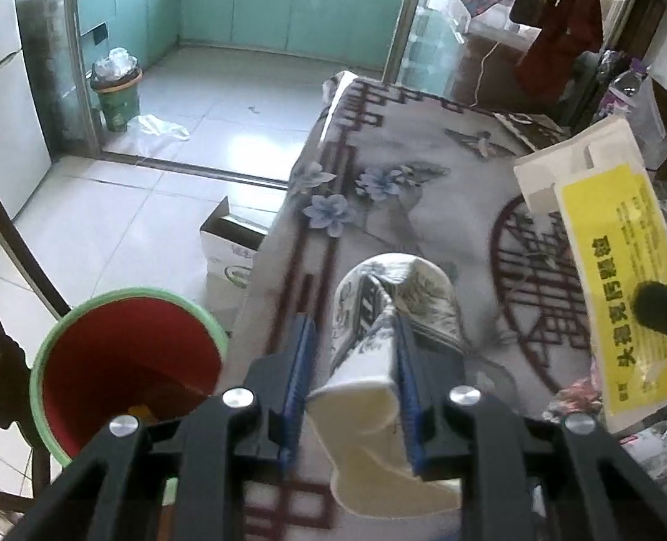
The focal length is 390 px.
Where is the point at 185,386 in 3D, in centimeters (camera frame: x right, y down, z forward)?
(-22.1, 17.7, 52.7)

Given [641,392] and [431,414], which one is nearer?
[431,414]

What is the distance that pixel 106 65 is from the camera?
55.49 inches

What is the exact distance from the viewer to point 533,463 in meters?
0.07

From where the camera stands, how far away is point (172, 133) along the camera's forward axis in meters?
1.64

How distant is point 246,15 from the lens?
2152mm

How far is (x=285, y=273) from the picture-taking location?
0.38m

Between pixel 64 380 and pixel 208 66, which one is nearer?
pixel 64 380

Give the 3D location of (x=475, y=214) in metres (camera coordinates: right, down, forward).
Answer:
(0.187, -0.072, 0.477)

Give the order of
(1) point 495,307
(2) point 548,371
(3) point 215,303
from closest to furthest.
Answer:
(2) point 548,371 < (1) point 495,307 < (3) point 215,303

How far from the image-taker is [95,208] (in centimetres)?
132.3

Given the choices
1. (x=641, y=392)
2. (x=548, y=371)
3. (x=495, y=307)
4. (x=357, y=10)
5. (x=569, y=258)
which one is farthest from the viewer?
(x=357, y=10)

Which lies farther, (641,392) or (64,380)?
(64,380)

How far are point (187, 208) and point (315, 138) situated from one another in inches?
39.71

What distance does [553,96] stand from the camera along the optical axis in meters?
1.01

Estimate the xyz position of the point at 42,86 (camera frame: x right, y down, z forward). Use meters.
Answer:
(-1.331, -0.767, 1.204)

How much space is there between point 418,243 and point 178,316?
29.1 cm

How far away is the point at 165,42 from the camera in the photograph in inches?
83.38

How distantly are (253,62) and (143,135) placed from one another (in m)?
1.07

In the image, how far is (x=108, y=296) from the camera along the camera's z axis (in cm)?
40.8

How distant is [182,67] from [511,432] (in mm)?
2643

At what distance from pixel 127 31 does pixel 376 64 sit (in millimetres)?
1666

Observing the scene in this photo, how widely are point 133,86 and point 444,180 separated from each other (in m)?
1.69
